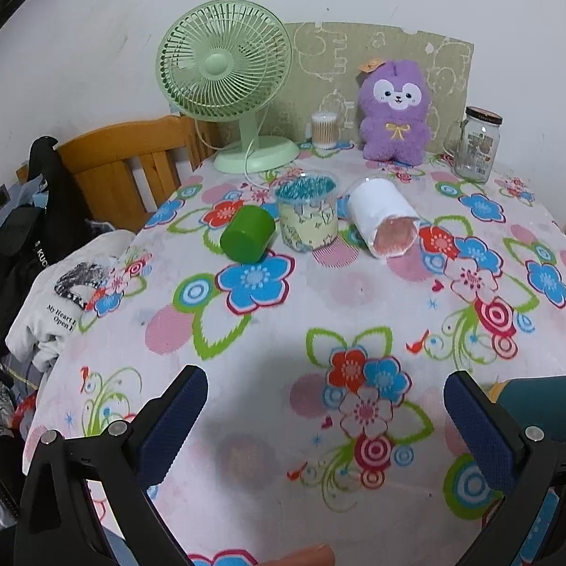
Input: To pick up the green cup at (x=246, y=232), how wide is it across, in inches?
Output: 1.9
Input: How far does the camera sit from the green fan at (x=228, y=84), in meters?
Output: 0.327
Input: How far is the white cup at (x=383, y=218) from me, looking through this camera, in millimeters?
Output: 275
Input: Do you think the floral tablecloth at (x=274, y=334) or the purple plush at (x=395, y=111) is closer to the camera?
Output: floral tablecloth
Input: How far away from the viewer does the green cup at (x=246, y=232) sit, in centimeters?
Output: 28.3
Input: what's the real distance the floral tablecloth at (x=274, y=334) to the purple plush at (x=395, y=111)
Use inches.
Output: 17.5
